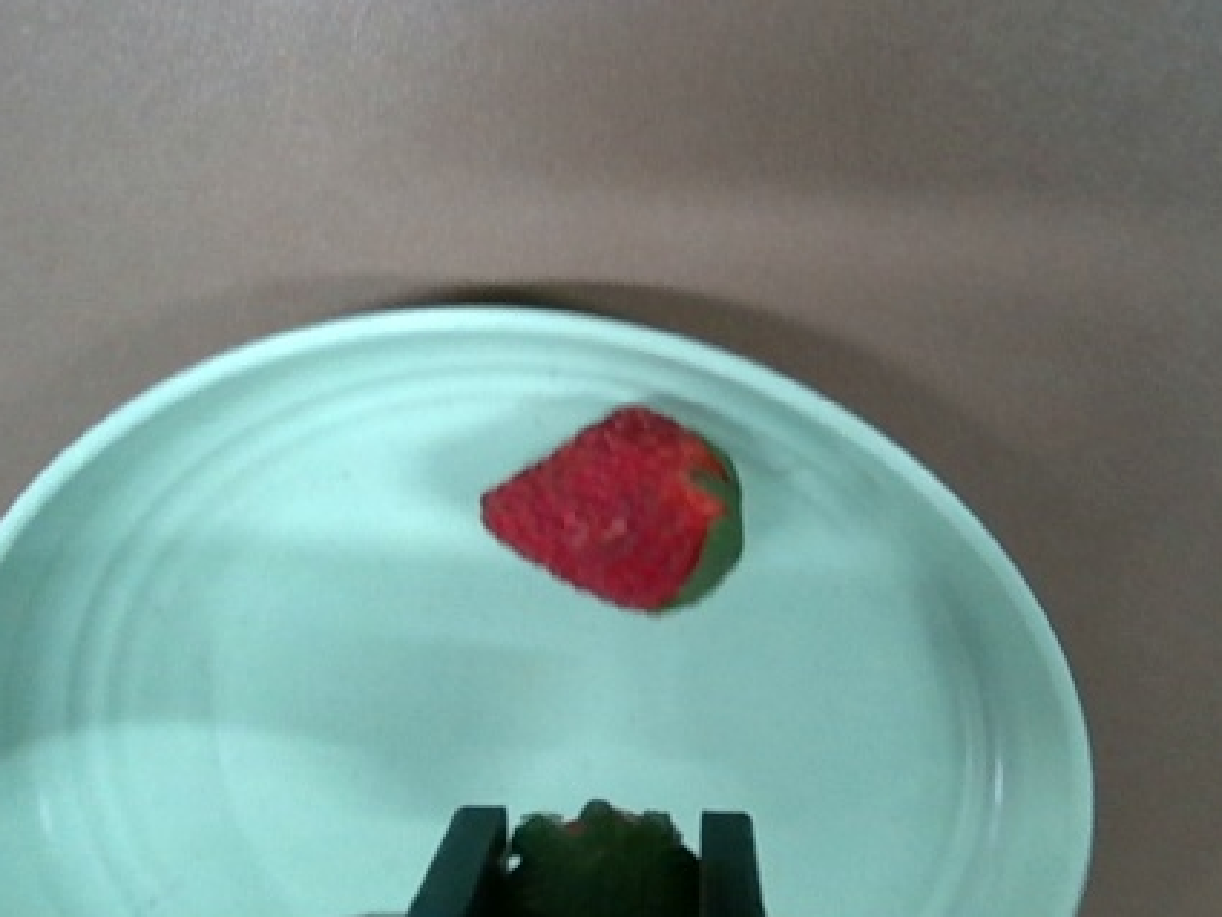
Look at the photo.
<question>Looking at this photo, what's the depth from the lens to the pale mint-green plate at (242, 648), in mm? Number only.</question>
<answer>201</answer>
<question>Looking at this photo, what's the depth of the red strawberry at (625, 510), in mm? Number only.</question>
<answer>164</answer>
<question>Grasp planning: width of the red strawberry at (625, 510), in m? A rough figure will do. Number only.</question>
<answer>0.03</answer>
